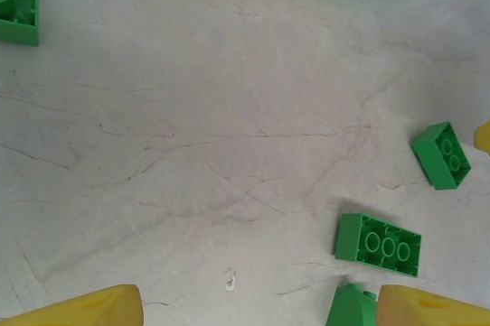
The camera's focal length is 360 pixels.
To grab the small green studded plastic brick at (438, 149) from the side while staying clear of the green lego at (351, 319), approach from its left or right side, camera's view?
right
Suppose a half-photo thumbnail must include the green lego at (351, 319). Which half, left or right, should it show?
right
